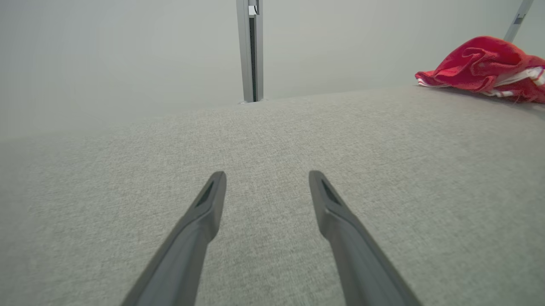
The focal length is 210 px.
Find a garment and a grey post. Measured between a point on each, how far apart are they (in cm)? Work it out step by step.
Garment: at (481, 63), depth ≈ 32.1 cm
Grey post: at (250, 51), depth ≈ 59.7 cm
Gap in the image plane ≈ 43.0 cm
Depth gap = 59.7 - 32.1 = 27.6 cm
Straight-line distance = sqrt(gap in the image plane^2 + depth gap^2) = sqrt(43.0^2 + 27.6^2) = 51.1 cm
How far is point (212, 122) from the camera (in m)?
0.268
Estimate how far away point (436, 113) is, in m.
0.276
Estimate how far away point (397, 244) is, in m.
0.125
